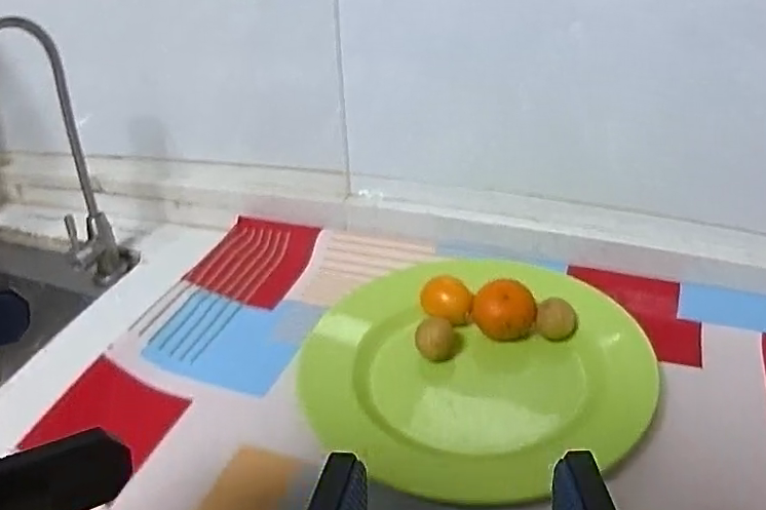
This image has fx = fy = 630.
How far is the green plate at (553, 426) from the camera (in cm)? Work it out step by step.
Real size ≈ 21.7 cm
Edges: (295, 373), (663, 391)
Size in the image = √((663 - 295)² + (391 - 373)²) = 368 px
Distance = focal length · real size / size in the image = 630 · 21.7 / 368 = 37.1 cm
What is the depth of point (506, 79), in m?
0.425
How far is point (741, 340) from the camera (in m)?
0.419
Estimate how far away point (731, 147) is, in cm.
40.2
